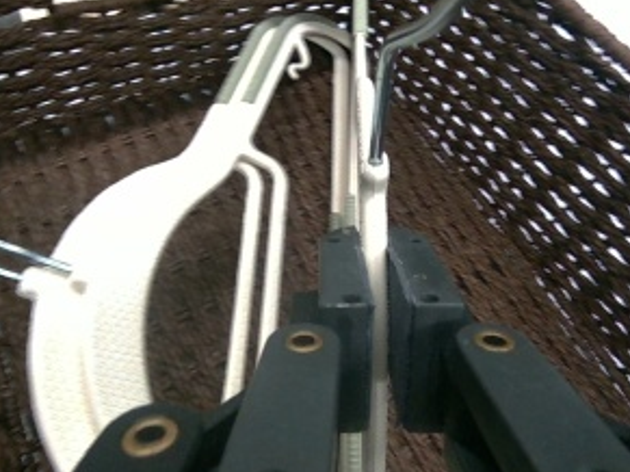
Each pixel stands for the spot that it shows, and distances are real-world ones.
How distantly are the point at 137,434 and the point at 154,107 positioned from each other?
9.43 inches

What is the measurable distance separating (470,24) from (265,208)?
135mm

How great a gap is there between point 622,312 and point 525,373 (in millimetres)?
179

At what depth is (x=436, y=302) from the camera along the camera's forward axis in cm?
7.7

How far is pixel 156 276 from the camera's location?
8.74 inches

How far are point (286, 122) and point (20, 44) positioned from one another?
13.1cm

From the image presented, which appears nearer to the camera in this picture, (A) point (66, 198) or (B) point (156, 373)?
(B) point (156, 373)

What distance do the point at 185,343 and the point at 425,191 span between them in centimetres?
14.7

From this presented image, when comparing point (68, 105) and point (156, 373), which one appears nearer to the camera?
point (156, 373)

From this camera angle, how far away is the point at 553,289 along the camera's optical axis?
235 millimetres

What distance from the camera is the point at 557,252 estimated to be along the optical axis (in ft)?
0.74

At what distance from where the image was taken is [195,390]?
201 mm

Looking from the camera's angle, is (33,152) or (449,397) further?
(33,152)

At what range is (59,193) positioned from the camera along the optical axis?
0.23m

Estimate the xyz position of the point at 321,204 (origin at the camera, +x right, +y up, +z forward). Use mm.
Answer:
(4, 17, 249)

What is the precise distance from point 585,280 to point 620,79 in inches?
3.68

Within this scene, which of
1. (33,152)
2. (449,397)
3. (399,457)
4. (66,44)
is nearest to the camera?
(449,397)

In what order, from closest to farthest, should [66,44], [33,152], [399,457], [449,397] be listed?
[449,397], [399,457], [66,44], [33,152]

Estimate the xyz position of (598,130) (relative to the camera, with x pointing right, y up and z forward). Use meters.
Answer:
(0.114, 0.042, 0.184)

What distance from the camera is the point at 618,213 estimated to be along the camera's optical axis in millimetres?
189

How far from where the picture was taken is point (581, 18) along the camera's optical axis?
0.17 meters

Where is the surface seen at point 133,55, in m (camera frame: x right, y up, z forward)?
(-0.092, 0.092, 0.241)

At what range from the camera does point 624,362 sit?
0.21m
